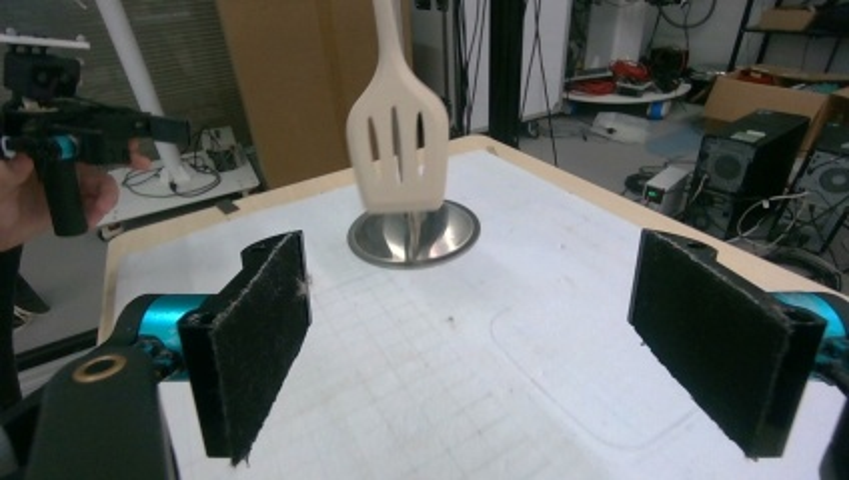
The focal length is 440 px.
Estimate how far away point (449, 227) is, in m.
0.482
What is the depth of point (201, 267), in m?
0.462
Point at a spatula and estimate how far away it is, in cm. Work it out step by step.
Pixel: (397, 117)
Opposite edges: (353, 107), (443, 107)
Apparent size = 443 - 353 = 90 px
True size ≈ 7.1 cm
Depth = focal length * true size / apparent size = 440 * 7.1 / 90 = 34.7 cm
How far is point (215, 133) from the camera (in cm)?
220.2
